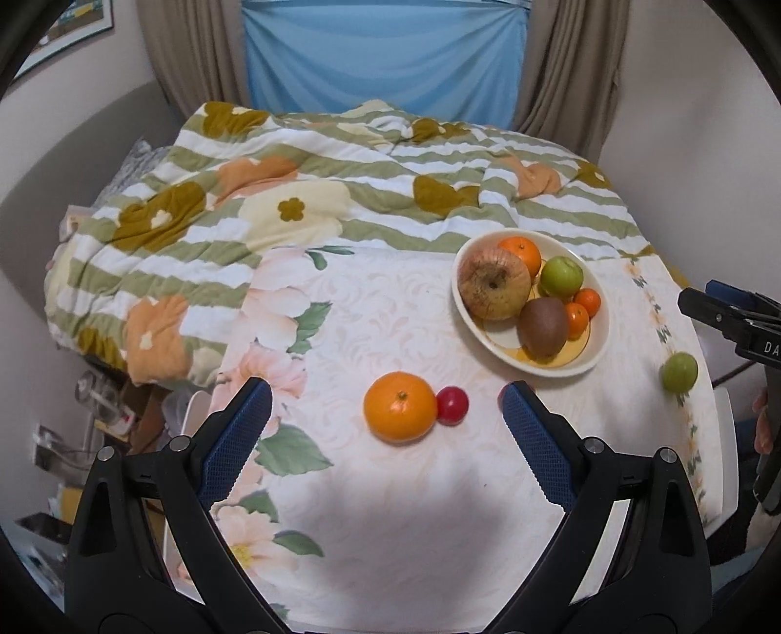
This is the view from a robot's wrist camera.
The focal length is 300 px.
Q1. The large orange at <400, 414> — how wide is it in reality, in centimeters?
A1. I'd estimate 5.7 cm.

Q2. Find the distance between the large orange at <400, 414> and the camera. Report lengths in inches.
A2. Roughly 8.2 in.

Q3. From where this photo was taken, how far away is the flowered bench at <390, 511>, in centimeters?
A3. About 19.9 cm.

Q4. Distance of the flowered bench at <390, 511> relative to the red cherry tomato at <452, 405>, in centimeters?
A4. Somewhere around 10.5 cm.

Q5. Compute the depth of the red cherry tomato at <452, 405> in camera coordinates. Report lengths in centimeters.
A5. The depth is 23.3 cm.

